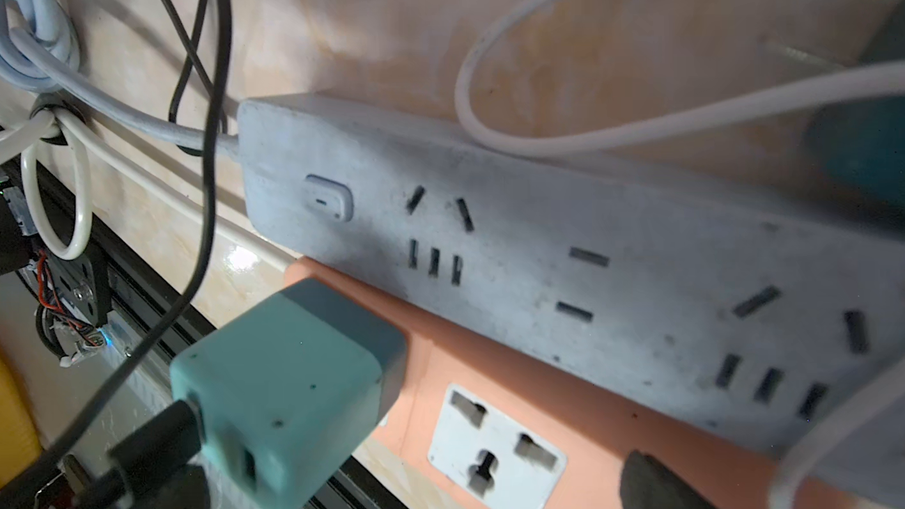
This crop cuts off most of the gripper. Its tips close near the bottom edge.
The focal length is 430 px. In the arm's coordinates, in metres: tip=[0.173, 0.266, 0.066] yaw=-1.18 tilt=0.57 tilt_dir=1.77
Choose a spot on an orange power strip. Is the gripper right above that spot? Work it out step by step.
Orange power strip: at (544, 378)
Where the gripper would land: (474, 409)
Error right in the image ≈ 0.017 m
Error up in the image ≈ 0.012 m
Image right, in the arm's axes = (cos(yaw), sin(yaw)) = (cos(-1.18), sin(-1.18)) = (0.381, -0.925)
Image up, in the arm's axes = (-sin(yaw), cos(yaw)) = (0.925, 0.381)
Move = error right × image right + error up × image up = 0.017 × (0.381, -0.925) + 0.012 × (0.925, 0.381) = (0.018, -0.011) m
Goal = tip + move = (0.173, 0.266) + (0.018, -0.011) = (0.191, 0.255) m
Length of the move = √(0.018² + (-0.011)²) = 0.021 m
Lined up (within 0.02 m)? 0.021 ≥ 0.02, so no
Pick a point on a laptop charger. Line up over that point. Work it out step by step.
Laptop charger: at (287, 390)
Where the gripper would land: (474, 409)
Error right in the image ≈ -0.031 m
Error up in the image ≈ 0.016 m
Image right, in the arm's axes = (cos(yaw), sin(yaw)) = (cos(-1.18), sin(-1.18)) = (0.381, -0.925)
Image up, in the arm's axes = (-sin(yaw), cos(yaw)) = (0.925, 0.381)
Move = error right × image right + error up × image up = -0.031 × (0.381, -0.925) + 0.016 × (0.925, 0.381) = (0.003, 0.035) m
Goal = tip + move = (0.173, 0.266) + (0.003, 0.035) = (0.176, 0.301) m
Length of the move = √(0.003² + 0.035²) = 0.035 m
Lined up before moving (within 0.02 m)? 0.035 ≥ 0.02, so no
